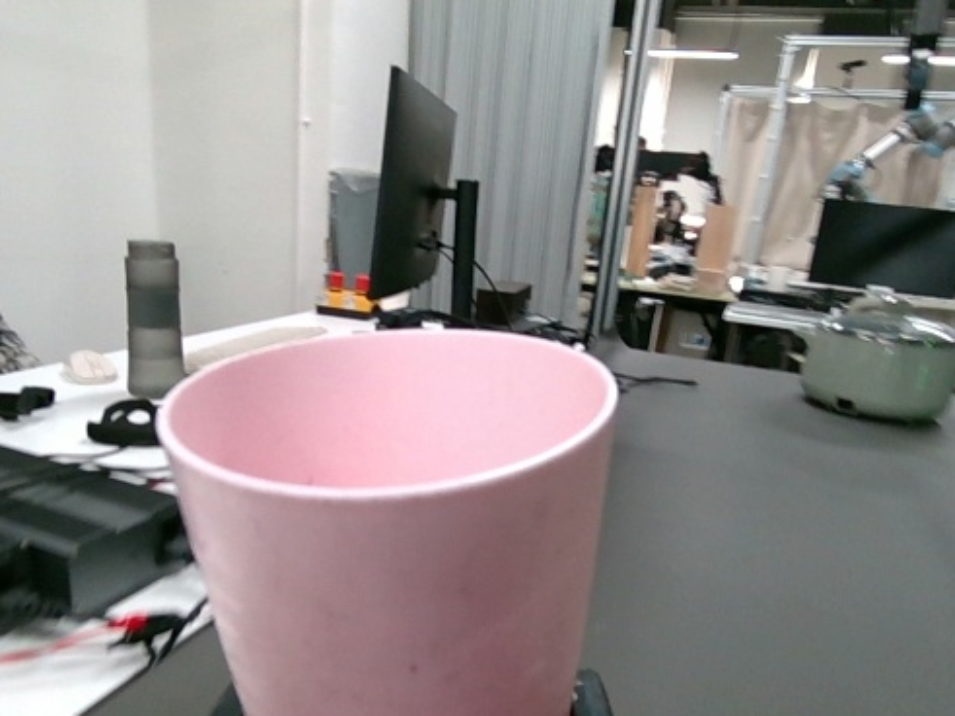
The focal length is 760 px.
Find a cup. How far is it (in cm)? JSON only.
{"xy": [446, 536], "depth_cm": 9.1}
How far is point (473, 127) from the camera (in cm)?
274.5
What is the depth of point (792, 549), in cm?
73.1
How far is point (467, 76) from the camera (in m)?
2.701
